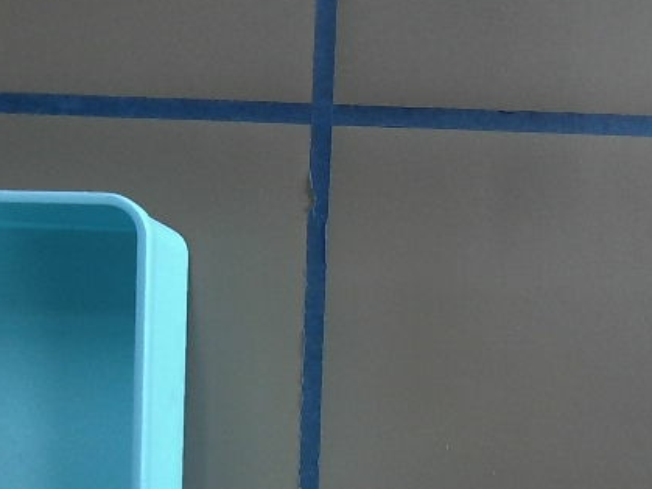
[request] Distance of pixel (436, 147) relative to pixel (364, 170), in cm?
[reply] 3.7
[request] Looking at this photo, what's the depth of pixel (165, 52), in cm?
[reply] 36.4
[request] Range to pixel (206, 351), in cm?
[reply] 36.0
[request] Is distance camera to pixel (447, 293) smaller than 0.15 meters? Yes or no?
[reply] no
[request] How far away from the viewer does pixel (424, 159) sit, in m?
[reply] 0.358
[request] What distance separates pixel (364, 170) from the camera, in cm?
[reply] 35.9
